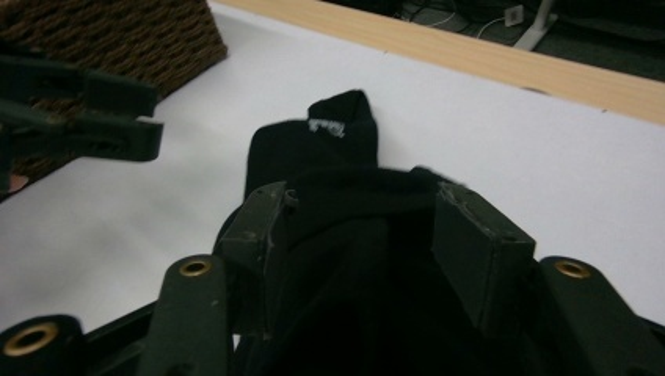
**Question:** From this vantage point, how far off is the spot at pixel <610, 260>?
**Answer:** about 19.9 centimeters

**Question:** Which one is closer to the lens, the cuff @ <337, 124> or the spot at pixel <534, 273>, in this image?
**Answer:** the spot at pixel <534, 273>

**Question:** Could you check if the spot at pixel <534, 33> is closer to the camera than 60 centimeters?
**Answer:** no

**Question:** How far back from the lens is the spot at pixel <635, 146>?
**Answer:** about 24.5 centimeters

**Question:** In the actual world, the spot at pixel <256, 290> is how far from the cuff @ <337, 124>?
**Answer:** about 22.4 centimeters

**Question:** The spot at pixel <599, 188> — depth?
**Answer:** about 22.9 centimeters

